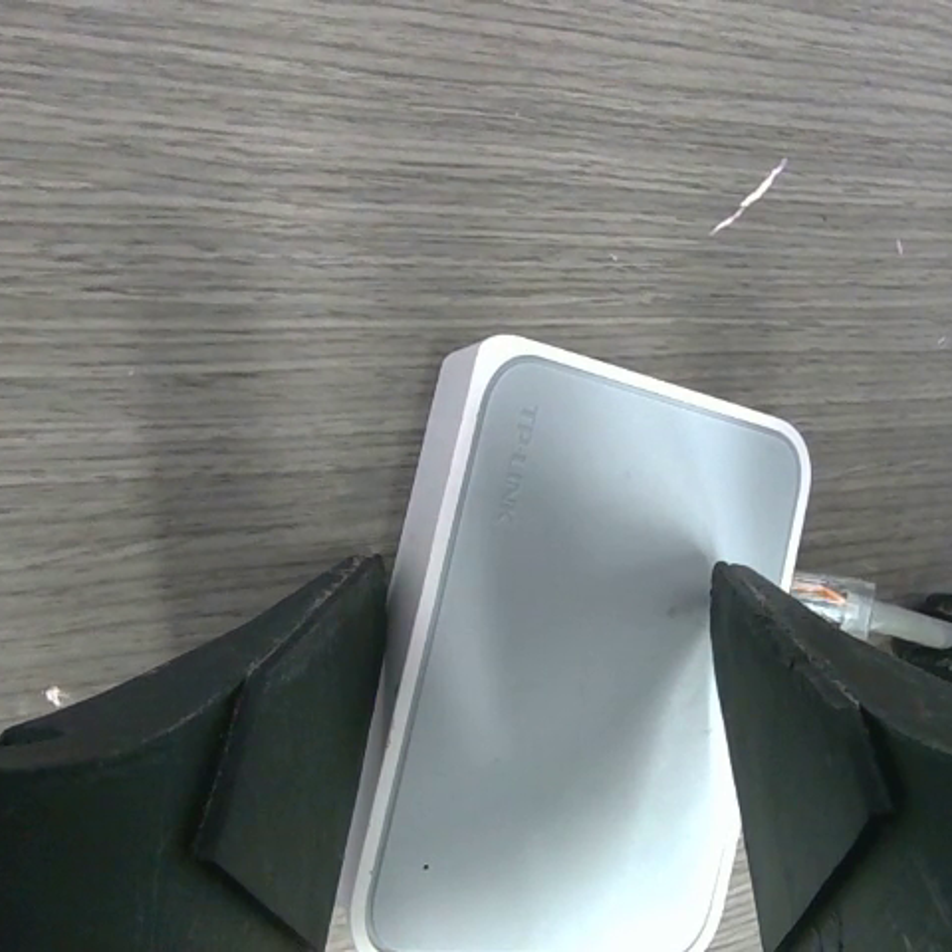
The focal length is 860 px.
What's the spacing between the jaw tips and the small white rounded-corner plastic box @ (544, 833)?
about 41 millimetres
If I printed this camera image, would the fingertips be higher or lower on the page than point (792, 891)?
higher
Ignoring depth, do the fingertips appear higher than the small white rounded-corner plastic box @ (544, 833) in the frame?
yes
